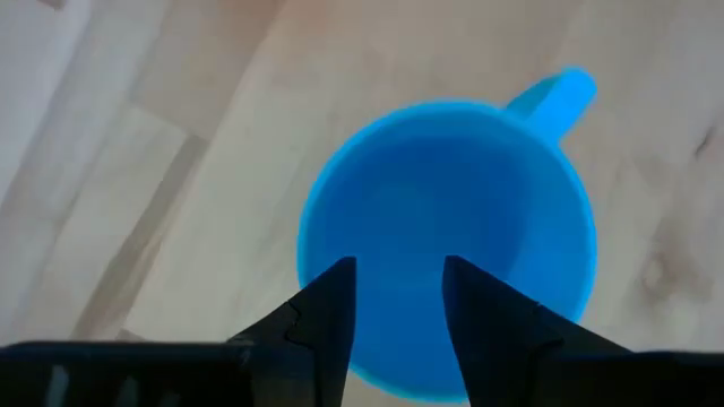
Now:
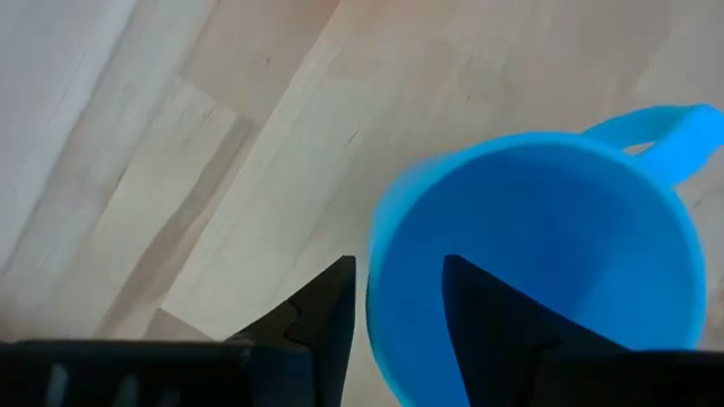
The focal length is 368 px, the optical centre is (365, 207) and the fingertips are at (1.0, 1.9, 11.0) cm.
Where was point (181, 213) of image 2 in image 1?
[138, 232]
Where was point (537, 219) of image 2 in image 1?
[464, 195]
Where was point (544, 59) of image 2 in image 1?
[462, 56]
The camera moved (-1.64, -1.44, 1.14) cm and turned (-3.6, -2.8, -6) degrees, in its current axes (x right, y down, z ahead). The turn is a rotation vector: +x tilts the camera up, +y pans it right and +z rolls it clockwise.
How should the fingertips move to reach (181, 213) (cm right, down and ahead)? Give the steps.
In image 1: (138, 232)
Lens distortion: small
With the camera's turn undone = (138, 232) rotated by (3.6, 2.8, 6) degrees = (162, 186)
Shift in y = 186 − 213 = -27 px
Pixels from centre = 186 − 207 = -21 px
Depth = (focal length × move down − pixels from centre × move ahead) / shift = (368 × (-1.44) − (-21) × 1.14) / (-27) = (-529.92 − (-23.94)) / (-27) = -505.98 / (-27) = 18.7 cm
Right of the camera = (x − centre x) × depth / focal length = (181 − 365) × 18.7 / 368 = -9.3 cm
Down from the camera = (y − centre y) × depth / focal length = (213 − 207) × 18.7 / 368 = 0.3 cm
From the fingertips = (right, down, depth) − fingertips = (-9.3, 0.3, 18.7) − (1.0, 1.9, 11.0) = (-10.3, -1.6, 7.7) cm
Would closing now pinch that exact spot? no
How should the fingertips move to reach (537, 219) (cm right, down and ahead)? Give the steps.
In image 1: (464, 195)
Lens distortion: small
With the camera's turn undone = (464, 195) rotated by (3.6, 2.8, 6) degrees = (486, 183)
Shift in x = 486 − 537 = -51 px
Pixels from centre = 486 − 365 = 121 px
Depth = (focal length × move right − pixels from centre × move ahead) / shift = (368 × (-1.64) − 121 × 1.14) / (-51) = (-603.52 − 137.94) / (-51) = -741.46 / (-51) = 14.5 cm
Right of the camera = (x − centre x) × depth / focal length = (537 − 365) × 14.5 / 368 = 6.8 cm
Down from the camera = (y − centre y) × depth / focal length = (219 − 207) × 14.5 / 368 = 0.5 cm
From the fingertips = (right, down, depth) − fingertips = (6.8, 0.5, 14.5) − (1.0, 1.9, 11.0) = (5.8, -1.4, 3.5) cm
Would closing now pinch that exact spot? no
